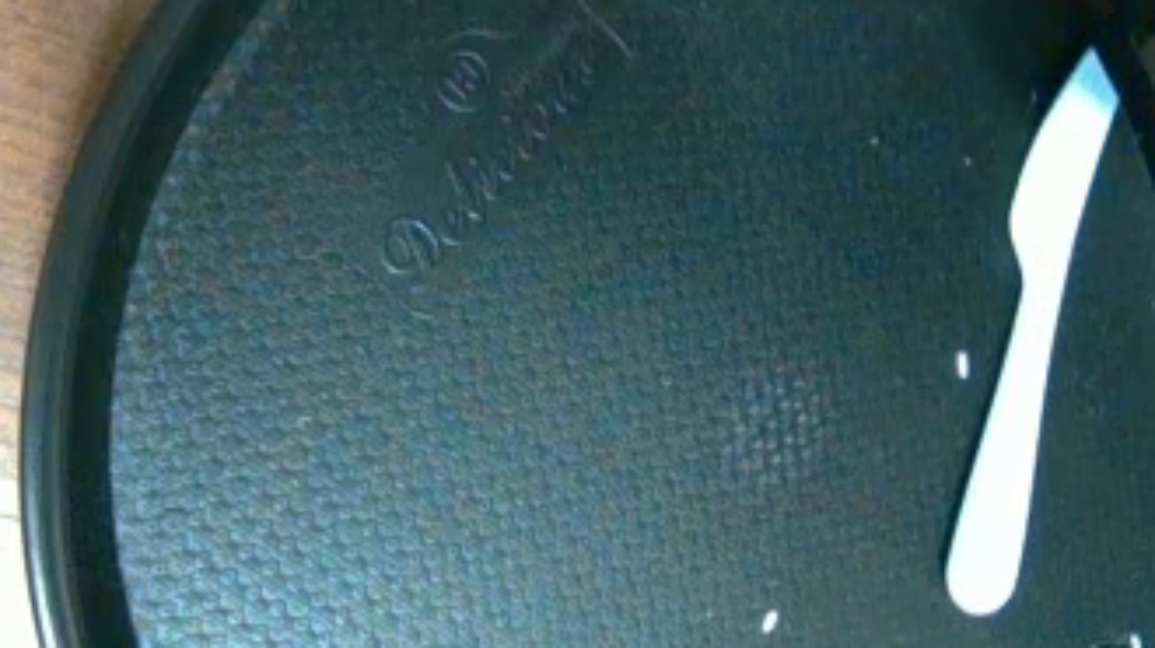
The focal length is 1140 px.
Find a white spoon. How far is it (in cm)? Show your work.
Pixel: (1079, 120)
Edge pixels: (968, 610), (1085, 55)
Apparent size = sqrt((1085 - 968)^2 + (610 - 55)^2) = 567 px
Actual size ≈ 16.1 cm
Distance = focal length * actual size / apparent size = 1140 * 16.1 / 567 = 32.4 cm
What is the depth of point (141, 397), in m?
0.240
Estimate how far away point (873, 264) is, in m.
0.305
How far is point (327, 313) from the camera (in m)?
0.255
